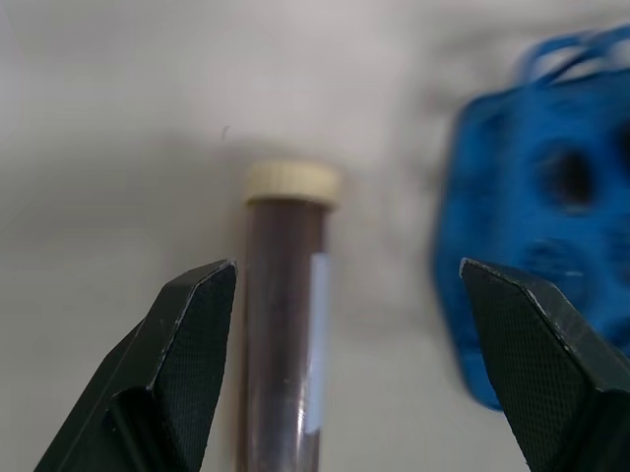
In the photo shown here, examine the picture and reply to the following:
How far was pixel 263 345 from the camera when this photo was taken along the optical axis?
0.128 m

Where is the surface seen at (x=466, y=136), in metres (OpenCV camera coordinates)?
(0.065, -0.044, 0.168)

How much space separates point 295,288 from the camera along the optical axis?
12.8cm

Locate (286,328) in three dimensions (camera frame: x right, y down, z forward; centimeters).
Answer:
(-0.9, 3.0, 12.7)

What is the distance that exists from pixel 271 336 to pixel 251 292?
1.7 cm

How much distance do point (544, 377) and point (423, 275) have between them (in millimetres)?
95

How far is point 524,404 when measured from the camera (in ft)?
0.241

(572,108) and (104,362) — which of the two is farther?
(572,108)

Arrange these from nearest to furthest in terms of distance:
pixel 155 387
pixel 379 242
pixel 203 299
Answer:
pixel 155 387, pixel 203 299, pixel 379 242

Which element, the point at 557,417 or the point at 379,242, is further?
the point at 379,242

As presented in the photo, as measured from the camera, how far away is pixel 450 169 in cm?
16.9

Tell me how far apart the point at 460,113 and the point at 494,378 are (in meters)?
0.126

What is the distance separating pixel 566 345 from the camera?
0.063 metres

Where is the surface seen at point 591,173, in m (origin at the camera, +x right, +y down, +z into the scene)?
(0.097, -0.022, 0.136)

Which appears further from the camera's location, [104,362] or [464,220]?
[464,220]

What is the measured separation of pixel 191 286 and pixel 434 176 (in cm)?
12.4

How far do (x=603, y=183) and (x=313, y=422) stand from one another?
0.130 m

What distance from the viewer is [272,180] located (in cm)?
13.1

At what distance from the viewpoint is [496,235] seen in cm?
13.0

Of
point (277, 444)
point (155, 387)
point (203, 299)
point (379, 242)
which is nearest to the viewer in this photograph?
point (155, 387)

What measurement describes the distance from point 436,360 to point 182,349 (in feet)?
0.384

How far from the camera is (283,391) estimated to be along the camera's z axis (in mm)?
125

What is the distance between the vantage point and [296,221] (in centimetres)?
13.0
